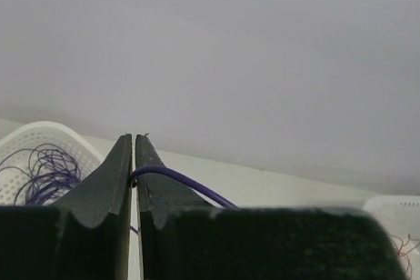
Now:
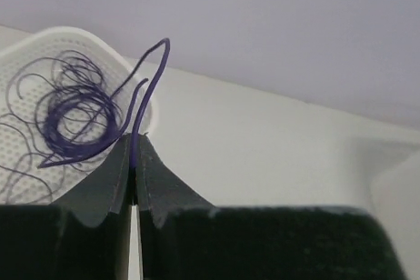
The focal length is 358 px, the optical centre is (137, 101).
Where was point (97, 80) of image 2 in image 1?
[72, 168]
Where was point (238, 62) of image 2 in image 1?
[200, 141]
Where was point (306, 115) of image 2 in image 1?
[261, 182]
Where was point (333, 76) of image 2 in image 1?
[282, 151]
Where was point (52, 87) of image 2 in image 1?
[29, 178]
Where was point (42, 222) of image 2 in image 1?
on the gripper
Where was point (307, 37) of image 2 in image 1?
[259, 123]
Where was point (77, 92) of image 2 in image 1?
[53, 180]
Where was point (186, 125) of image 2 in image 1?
hidden
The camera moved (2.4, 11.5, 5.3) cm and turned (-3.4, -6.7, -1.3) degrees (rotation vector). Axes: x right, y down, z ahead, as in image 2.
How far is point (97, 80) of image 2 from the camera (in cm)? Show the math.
Match in image 1: (72, 168)
Lens distortion: small
With the camera's turn undone = (72, 168) rotated by (3.4, 6.7, 1.3) degrees = (114, 144)
Shift in y = 144 - 80 = 64 px
Pixels from centre = 144 - 101 = 43 px
Depth = (focal length * move down - pixels from centre * move ahead) / shift = (358 * 11.5 - 43 * 5.3) / 64 = (4117 - 227.9) / 64 = 3889.1 / 64 = 60.8 cm
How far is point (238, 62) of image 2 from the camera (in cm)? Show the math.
Match in image 1: (200, 141)
Lens distortion: small
With the camera's turn undone = (200, 141) rotated by (3.4, 6.7, 1.3) degrees = (243, 122)
Shift in y = 122 - 62 = 60 px
Pixels from centre = 122 - 101 = 21 px
Depth = (focal length * move down - pixels from centre * move ahead) / shift = (358 * 11.5 - 21 * 5.3) / 60 = (4117 - 111.3) / 60 = 4005.7 / 60 = 66.8 cm
